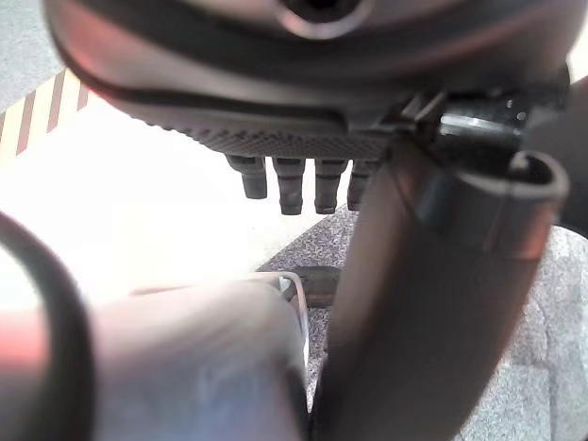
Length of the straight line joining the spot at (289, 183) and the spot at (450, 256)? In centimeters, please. 8.3 cm
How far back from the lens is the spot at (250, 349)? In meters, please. 0.110 m
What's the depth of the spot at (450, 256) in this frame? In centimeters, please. 6.8 cm
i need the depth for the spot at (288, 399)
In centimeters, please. 10.2 cm
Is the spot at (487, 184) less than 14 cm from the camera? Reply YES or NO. YES
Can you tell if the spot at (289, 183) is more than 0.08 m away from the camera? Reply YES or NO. YES
